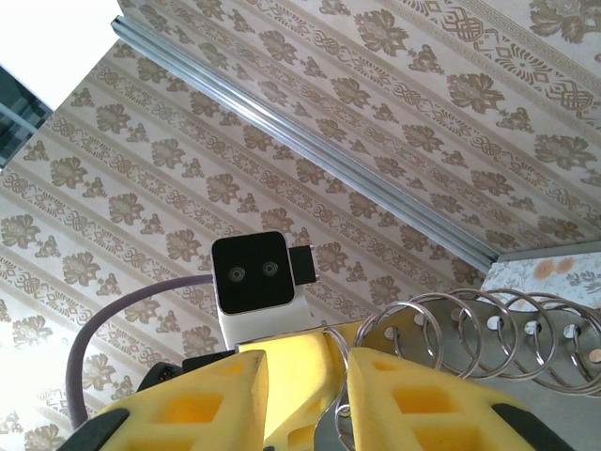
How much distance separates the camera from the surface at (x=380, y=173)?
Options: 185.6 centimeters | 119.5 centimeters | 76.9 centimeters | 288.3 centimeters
76.9 centimeters
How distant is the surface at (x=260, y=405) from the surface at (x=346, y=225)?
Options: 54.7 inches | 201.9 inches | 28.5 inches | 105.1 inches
28.5 inches
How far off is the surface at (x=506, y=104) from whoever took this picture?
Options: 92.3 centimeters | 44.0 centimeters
44.0 centimeters
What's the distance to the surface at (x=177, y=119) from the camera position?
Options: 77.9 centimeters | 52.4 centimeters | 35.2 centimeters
77.9 centimeters
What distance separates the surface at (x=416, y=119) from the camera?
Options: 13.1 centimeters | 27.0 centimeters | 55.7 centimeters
55.7 centimeters
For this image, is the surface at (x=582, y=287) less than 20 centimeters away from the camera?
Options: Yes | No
No
